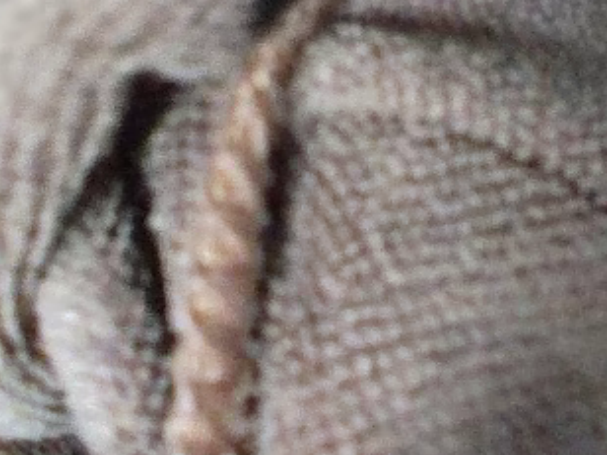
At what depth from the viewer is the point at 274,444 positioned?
79mm

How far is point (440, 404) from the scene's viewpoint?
77 mm

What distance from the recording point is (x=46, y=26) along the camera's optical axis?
83mm

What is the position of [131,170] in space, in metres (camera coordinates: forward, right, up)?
(0.089, -0.013, 0.004)

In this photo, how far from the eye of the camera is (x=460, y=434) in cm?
7.7

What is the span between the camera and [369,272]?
8.0 cm

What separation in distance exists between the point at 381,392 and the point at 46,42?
33 millimetres

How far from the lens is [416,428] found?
0.252ft

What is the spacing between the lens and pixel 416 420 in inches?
3.03

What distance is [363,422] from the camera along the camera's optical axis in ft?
0.254

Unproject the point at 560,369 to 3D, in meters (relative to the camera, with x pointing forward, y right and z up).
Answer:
(0.080, 0.017, -0.009)

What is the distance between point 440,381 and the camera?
78 millimetres

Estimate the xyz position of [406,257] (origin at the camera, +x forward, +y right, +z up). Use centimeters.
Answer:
(8.0, 0.7, -0.2)
